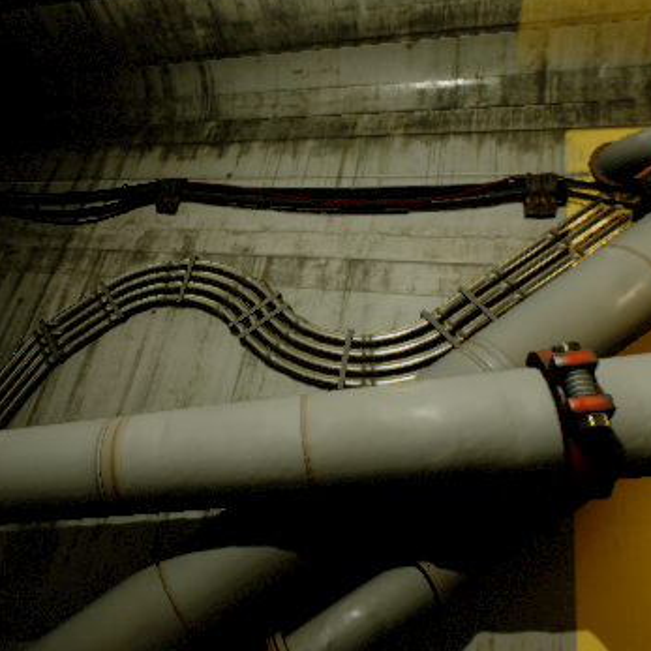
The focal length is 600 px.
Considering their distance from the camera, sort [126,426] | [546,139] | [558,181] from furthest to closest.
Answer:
1. [546,139]
2. [558,181]
3. [126,426]

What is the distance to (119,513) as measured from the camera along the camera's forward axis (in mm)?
2938

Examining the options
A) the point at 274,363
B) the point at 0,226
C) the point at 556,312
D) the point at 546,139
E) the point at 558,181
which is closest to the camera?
the point at 556,312

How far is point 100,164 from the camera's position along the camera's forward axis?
5.71 m

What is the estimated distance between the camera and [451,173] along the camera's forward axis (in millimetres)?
4925

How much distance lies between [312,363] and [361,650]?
5.97 feet

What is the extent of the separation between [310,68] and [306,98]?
0.26 metres

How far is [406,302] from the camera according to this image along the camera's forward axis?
14.5 ft

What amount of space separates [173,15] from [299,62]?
1.23 metres

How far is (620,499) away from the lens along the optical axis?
3649 millimetres

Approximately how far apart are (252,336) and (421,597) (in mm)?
2062

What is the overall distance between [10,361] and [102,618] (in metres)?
2.49

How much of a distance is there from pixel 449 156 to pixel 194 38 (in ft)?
8.48

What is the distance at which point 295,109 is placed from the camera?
557 centimetres

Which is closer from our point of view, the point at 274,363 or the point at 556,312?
the point at 556,312

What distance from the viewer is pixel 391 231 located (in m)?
4.74

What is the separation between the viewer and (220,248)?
493 centimetres

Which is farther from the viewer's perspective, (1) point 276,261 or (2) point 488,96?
(2) point 488,96

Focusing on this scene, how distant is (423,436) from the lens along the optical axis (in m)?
2.70

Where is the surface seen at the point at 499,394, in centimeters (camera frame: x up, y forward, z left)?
(-28, 274, -71)

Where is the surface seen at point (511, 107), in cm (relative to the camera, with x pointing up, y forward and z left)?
(180, 515, -147)

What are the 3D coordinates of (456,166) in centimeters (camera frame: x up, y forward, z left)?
(128, 495, -100)

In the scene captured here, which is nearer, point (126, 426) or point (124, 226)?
point (126, 426)
